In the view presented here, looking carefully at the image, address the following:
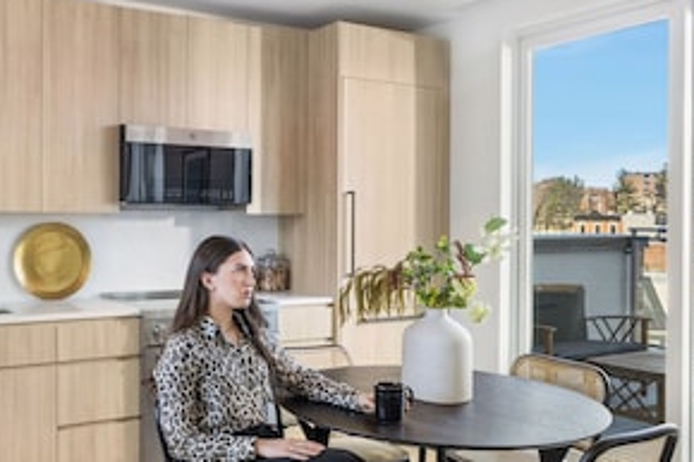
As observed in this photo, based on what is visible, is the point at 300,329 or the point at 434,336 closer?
the point at 434,336

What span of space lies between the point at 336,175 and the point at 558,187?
121cm

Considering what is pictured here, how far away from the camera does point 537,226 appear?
460 cm

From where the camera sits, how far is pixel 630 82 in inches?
163

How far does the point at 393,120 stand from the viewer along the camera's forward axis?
15.1 ft

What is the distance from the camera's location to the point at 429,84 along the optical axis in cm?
479

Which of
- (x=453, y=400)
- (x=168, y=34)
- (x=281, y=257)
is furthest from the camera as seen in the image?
(x=281, y=257)

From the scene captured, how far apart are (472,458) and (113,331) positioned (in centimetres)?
170

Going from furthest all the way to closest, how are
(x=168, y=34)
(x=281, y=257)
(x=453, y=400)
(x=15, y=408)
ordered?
(x=281, y=257) → (x=168, y=34) → (x=15, y=408) → (x=453, y=400)

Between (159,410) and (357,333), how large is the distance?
2335 mm

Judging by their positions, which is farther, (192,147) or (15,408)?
(192,147)

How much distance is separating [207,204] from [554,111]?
6.45ft

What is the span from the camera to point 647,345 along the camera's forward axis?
13.3ft

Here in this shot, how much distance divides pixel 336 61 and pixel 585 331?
197 cm

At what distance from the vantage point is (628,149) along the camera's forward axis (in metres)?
4.15

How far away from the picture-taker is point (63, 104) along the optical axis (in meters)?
3.64

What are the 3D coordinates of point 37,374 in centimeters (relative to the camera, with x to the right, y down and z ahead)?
(-140, 65, 330)

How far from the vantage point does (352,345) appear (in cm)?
442

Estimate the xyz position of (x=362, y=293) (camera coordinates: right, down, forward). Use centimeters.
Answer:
(4, 23, 287)

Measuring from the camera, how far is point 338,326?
434 centimetres

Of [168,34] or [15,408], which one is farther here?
[168,34]

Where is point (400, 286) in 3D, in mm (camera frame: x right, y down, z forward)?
(166, 187, 2673)

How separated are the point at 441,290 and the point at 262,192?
2.09 metres
